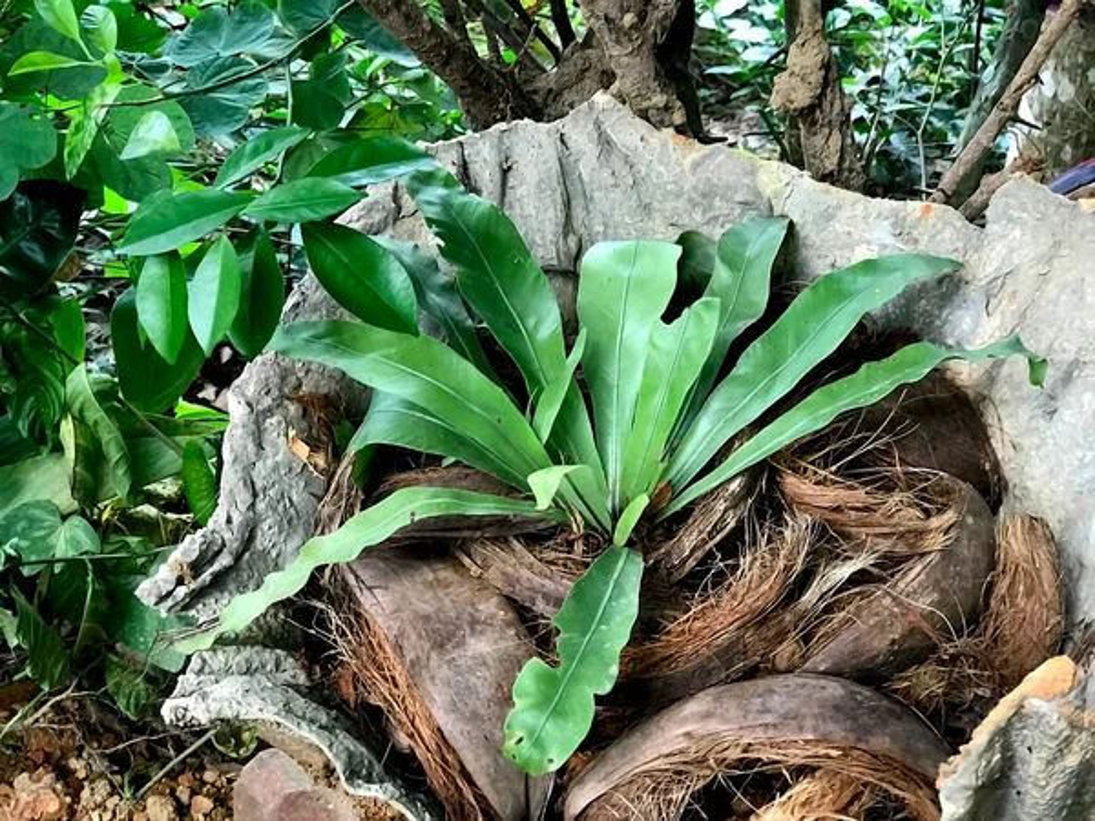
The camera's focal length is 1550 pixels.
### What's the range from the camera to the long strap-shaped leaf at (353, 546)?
86.7cm.

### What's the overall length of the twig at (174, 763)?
7.9cm.

